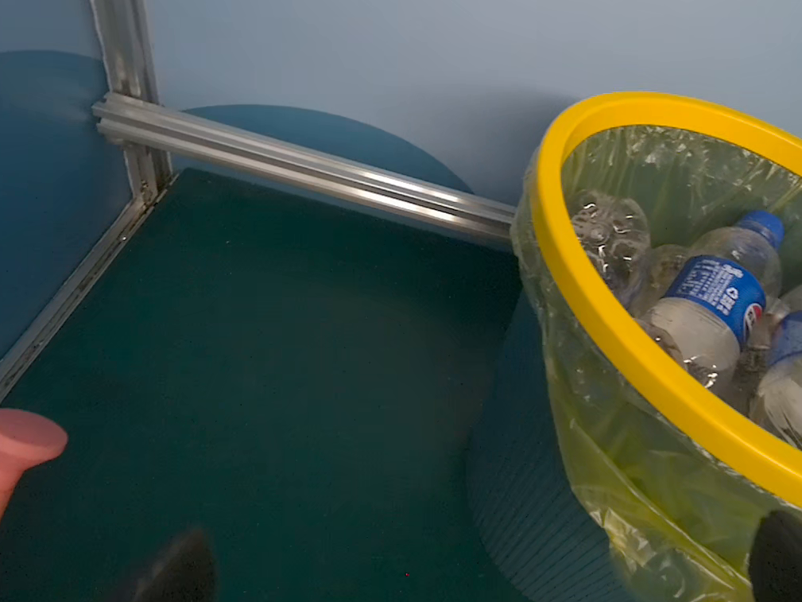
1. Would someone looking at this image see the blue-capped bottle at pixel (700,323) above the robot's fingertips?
yes
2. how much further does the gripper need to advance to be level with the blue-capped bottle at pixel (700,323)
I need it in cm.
20.3
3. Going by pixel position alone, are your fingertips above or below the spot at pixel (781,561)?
above
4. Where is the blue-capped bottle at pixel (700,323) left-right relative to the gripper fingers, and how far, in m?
right: 0.137
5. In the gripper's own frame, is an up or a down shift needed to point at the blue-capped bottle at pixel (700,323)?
down
